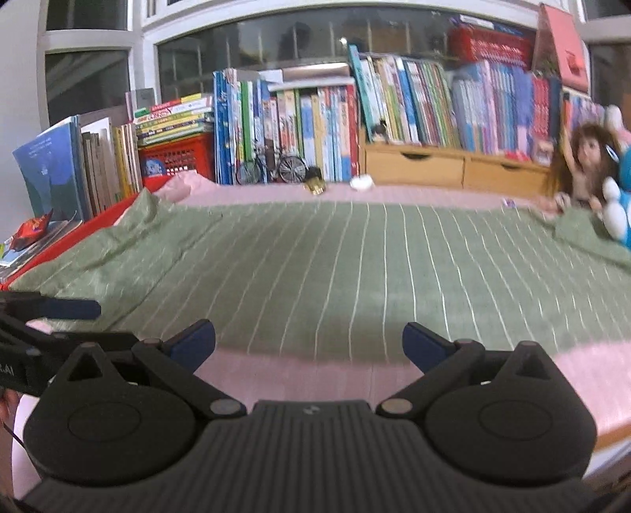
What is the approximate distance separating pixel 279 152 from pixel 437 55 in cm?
47.1

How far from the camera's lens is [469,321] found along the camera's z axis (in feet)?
0.784

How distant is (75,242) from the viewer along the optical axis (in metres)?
0.379

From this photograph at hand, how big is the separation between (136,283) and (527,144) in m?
0.841

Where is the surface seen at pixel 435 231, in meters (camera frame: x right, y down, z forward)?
(0.181, -0.028, 0.403)

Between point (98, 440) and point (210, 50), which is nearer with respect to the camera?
point (98, 440)

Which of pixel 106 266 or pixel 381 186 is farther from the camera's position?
pixel 381 186

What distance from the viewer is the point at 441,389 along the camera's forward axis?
0.060 meters

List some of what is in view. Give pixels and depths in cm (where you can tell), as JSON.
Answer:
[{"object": "small scrap", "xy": [509, 203], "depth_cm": 49.7}, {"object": "pink sheet", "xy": [316, 379], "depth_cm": 20.6}, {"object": "green striped blanket", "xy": [355, 268], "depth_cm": 33.4}, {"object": "red basket", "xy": [178, 158], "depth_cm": 66.2}, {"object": "crumpled white paper", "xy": [362, 182], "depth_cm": 58.3}, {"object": "red wrapper", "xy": [34, 229]}]

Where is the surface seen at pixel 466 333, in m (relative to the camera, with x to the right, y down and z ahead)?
(0.138, 0.074, 0.228)

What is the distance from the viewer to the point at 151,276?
33.6 centimetres

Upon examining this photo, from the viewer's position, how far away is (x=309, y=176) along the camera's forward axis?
0.694 metres

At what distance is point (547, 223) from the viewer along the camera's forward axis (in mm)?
397

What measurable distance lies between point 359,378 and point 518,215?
0.458 metres

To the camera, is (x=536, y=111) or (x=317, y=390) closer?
(x=317, y=390)

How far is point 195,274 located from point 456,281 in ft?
1.004

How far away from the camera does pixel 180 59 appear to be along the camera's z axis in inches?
31.88

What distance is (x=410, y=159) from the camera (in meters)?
0.604
